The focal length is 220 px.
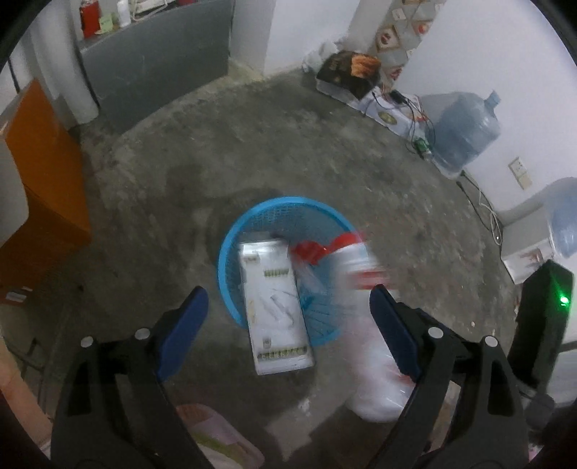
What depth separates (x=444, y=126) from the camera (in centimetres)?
74.6

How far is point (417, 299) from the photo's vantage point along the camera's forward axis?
59.8 cm

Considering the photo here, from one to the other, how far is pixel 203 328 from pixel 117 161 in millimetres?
624

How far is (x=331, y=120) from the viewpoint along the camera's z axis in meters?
0.79

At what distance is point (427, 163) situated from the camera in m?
0.84

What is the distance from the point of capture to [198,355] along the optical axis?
443 millimetres

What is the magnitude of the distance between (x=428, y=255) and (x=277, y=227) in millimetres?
557

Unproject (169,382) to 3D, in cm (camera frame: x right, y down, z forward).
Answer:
(-30.5, 38.6, 39.7)

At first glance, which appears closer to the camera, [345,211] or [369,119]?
[345,211]

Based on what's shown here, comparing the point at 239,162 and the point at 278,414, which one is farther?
the point at 239,162

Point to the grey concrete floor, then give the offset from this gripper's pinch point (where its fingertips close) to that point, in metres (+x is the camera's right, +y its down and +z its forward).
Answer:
[289, 144], offset (-0.004, -0.319, 0.574)

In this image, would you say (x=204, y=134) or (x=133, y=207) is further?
(x=204, y=134)

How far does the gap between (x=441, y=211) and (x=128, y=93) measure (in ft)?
4.14

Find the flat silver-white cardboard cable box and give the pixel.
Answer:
(276, 307)

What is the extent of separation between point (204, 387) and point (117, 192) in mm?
618

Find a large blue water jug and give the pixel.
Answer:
(465, 130)

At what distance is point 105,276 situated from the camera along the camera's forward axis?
44.8cm

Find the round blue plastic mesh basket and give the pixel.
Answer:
(281, 202)

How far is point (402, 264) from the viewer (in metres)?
0.63

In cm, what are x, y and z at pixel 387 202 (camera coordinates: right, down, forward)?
(33.3, -9.3, 70.1)

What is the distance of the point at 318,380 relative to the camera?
1.548 ft
